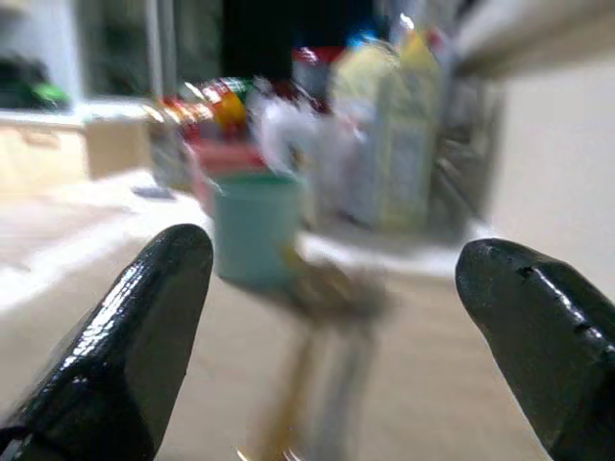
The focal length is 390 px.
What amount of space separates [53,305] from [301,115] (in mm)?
271

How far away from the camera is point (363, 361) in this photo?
0.693ft

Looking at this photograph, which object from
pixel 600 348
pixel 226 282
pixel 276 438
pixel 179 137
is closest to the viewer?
pixel 600 348

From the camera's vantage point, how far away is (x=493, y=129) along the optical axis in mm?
378

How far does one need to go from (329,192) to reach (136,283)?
1.173 feet

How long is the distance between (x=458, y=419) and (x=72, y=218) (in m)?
0.42

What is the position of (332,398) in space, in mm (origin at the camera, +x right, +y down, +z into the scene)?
(13, 81, 184)

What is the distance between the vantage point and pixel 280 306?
26.2 centimetres

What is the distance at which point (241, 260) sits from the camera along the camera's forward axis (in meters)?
0.28

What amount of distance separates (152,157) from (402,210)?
37.5cm

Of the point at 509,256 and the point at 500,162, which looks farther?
the point at 500,162

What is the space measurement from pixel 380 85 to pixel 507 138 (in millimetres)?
128

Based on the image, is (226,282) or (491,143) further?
(491,143)

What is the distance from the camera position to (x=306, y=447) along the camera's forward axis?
6.21 inches

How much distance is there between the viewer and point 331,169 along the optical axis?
406mm

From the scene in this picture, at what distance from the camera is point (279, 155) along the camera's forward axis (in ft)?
1.31

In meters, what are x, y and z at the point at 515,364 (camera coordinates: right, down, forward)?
(0.043, 0.028, 0.078)

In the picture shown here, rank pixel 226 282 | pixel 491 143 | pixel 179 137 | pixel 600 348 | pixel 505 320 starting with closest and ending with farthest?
pixel 600 348, pixel 505 320, pixel 226 282, pixel 491 143, pixel 179 137

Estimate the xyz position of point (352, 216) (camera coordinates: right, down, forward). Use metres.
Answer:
(0.052, -0.012, 0.439)

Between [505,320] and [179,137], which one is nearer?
[505,320]

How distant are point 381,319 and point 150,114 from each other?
0.47 metres

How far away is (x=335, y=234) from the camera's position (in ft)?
1.33

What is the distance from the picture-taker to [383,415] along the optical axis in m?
0.17
